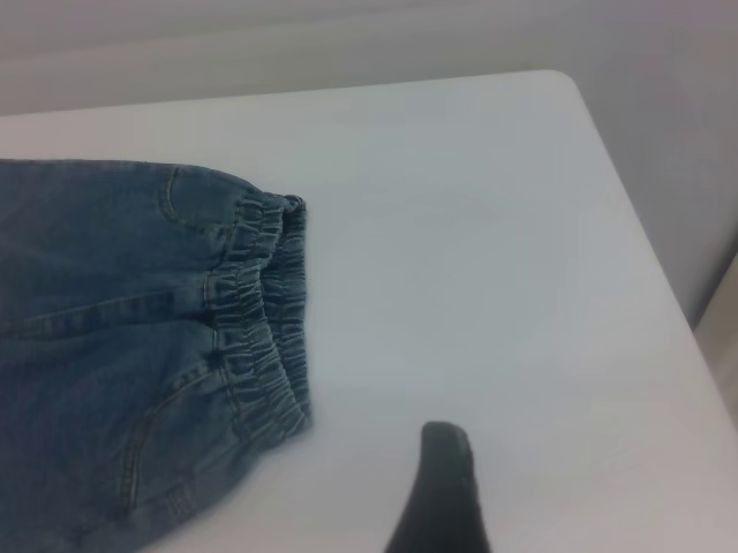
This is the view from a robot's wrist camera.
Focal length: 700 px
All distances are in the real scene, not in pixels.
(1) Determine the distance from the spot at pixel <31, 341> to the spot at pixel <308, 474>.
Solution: Roughly 9.3 inches.
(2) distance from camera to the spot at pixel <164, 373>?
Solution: Roughly 19.5 inches.
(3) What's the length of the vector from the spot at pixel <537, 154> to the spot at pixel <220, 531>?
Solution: Roughly 16.8 inches.
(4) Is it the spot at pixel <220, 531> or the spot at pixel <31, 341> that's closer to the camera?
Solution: The spot at pixel <220, 531>.
